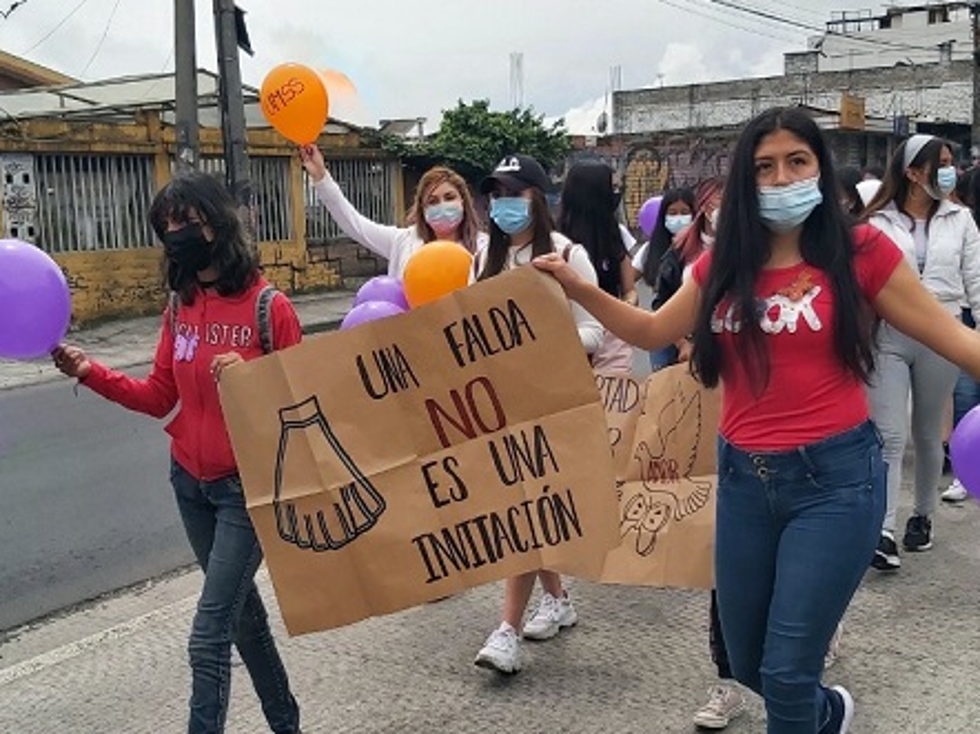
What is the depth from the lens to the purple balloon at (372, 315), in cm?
498.2
